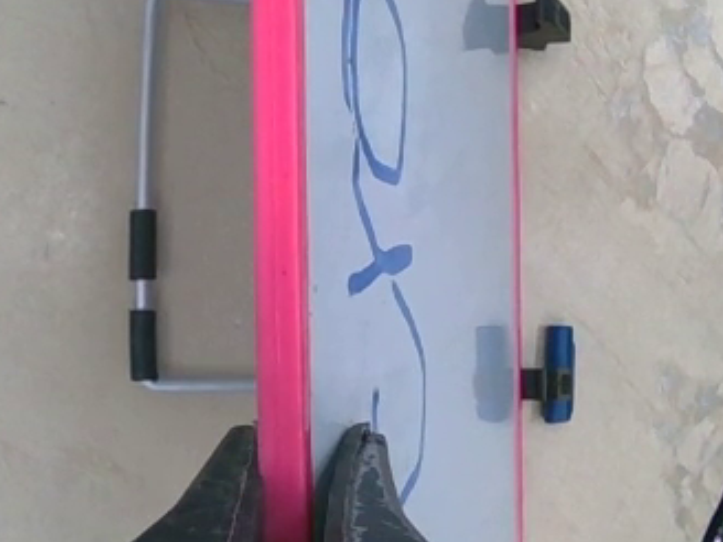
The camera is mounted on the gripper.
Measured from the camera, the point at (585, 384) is 0.414 m away.
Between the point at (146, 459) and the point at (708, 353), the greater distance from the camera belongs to the point at (708, 353).
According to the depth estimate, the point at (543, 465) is 0.407 m from the camera.
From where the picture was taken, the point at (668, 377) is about 0.428 m away.
